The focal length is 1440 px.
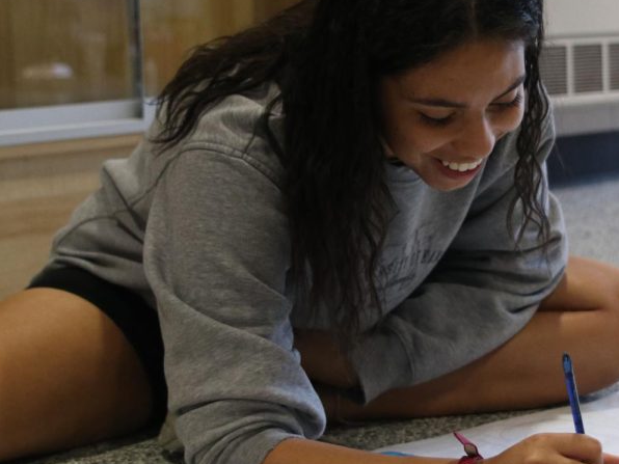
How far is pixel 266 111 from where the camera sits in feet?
3.94

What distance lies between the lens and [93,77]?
236cm

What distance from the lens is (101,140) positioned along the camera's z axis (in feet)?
7.26

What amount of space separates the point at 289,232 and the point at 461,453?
0.32 metres

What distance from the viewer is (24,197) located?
214 centimetres

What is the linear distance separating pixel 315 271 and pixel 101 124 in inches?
43.2

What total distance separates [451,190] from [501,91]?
0.19 meters

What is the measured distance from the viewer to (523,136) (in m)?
1.32

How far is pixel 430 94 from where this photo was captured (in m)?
1.08

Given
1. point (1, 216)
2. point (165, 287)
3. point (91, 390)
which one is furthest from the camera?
point (1, 216)

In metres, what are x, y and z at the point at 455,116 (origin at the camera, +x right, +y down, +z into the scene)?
(0.11, -0.09, 1.10)

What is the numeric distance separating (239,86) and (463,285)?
1.19ft

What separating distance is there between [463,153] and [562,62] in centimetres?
221

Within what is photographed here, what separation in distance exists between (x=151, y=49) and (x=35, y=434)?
1133 mm

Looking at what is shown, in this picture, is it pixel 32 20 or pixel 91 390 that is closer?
pixel 91 390

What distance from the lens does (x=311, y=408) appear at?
115 centimetres

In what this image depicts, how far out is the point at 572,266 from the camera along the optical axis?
5.14 feet

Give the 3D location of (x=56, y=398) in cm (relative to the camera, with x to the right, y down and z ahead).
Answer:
(-24, 16, 138)

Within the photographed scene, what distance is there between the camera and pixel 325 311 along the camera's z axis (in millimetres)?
1343

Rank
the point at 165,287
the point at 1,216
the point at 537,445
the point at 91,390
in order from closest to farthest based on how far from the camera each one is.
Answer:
1. the point at 537,445
2. the point at 165,287
3. the point at 91,390
4. the point at 1,216

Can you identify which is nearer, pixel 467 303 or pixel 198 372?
pixel 198 372

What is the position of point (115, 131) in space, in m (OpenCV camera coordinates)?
(-0.30, -0.15, 2.24)

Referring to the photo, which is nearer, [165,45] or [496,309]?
[496,309]
